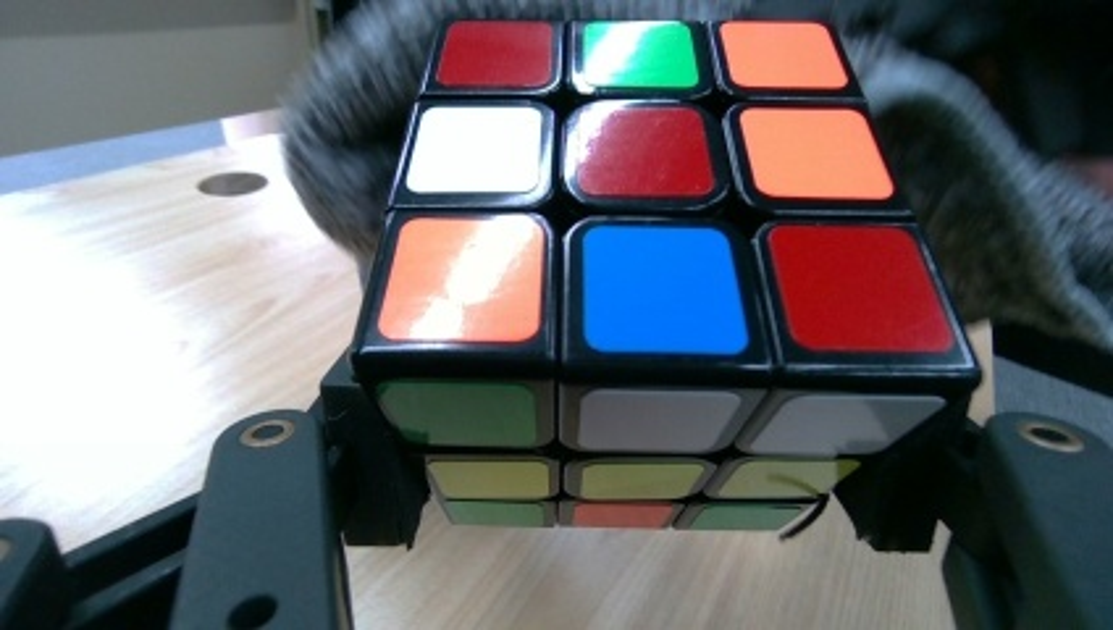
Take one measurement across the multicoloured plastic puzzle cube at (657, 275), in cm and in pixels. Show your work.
Real span ≈ 6.5 cm
Opposite edges: (376, 275), (935, 275)
Apparent span = 935 - 376 = 559 px
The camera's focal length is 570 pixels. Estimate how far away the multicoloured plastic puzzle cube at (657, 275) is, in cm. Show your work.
Distance = focal length × real span / apparent span = 570 × 6.5 / 559 = 6.6 cm
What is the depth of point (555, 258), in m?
0.068
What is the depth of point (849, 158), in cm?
7.5
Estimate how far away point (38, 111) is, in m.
1.237
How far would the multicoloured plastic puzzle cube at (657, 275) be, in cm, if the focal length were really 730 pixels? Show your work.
Distance = focal length × real span / apparent span = 730 × 6.5 / 559 = 8.5 cm
